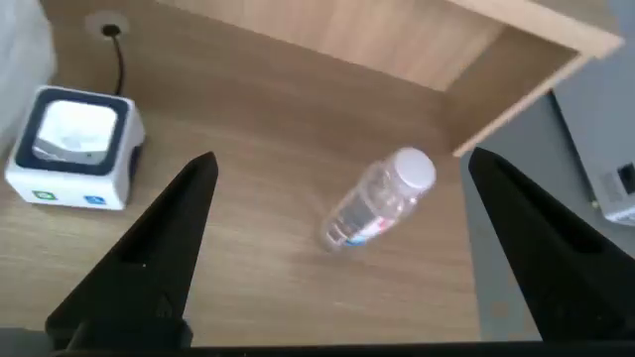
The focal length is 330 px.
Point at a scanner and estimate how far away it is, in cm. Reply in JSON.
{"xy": [73, 149], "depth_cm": 31.9}
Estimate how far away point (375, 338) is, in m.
0.396
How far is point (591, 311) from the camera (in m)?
0.067
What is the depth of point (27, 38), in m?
0.341
